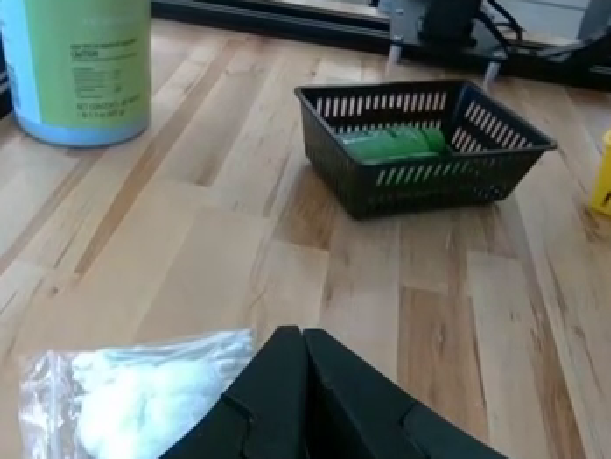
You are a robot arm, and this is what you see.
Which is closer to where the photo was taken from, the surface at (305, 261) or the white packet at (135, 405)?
the white packet at (135, 405)

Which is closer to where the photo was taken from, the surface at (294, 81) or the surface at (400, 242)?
the surface at (400, 242)

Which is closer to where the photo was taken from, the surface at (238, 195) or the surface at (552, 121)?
the surface at (238, 195)

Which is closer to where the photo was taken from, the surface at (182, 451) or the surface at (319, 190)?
the surface at (182, 451)

